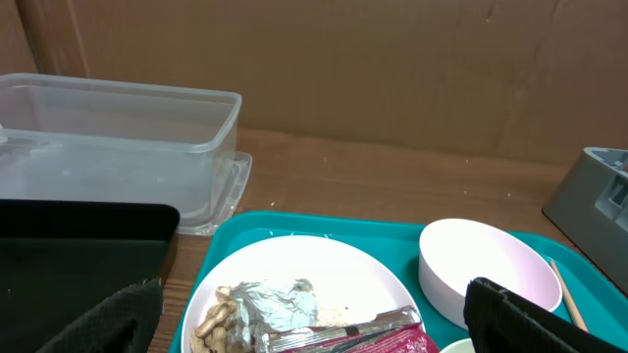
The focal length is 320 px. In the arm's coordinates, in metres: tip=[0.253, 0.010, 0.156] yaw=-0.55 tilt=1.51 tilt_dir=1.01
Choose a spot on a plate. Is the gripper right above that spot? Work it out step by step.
Plate: pixel (295, 259)
Going straight down, the gripper lands: below the picture
Error right in the picture ~ 0.000 m
Error up in the picture ~ 0.172 m
Picture right, in the arm's axes = (cos(yaw), sin(yaw)) = (cos(-0.55), sin(-0.55)) = (0.853, -0.523)
Picture up, in the arm's axes = (-sin(yaw), cos(yaw)) = (0.523, 0.853)
Move = error right * picture right + error up * picture up = 0.000 * (0.853, -0.523) + 0.172 * (0.523, 0.853) = (0.090, 0.147) m
Goal = tip + move = (0.253, 0.010) + (0.090, 0.147) = (0.343, 0.157) m
Distance to move = sqrt(0.090**2 + 0.147**2) = 0.172 m
Lined up (within 0.02 m)? 0.172 >= 0.02, so no
